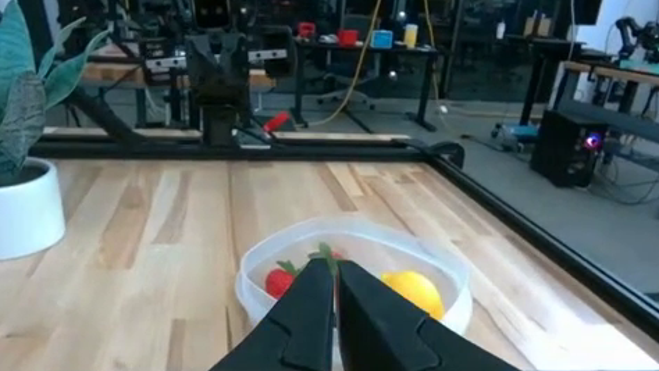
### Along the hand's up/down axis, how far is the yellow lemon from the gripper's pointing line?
Down: 0.131 m

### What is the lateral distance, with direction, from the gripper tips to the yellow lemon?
Right: 0.073 m

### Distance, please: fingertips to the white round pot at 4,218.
Approximately 0.421 m

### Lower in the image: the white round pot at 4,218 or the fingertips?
The fingertips

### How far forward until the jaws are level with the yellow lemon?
Approximately 0.221 m

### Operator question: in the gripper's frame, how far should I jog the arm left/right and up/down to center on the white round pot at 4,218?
Left: 0.287 m, down: 0.105 m

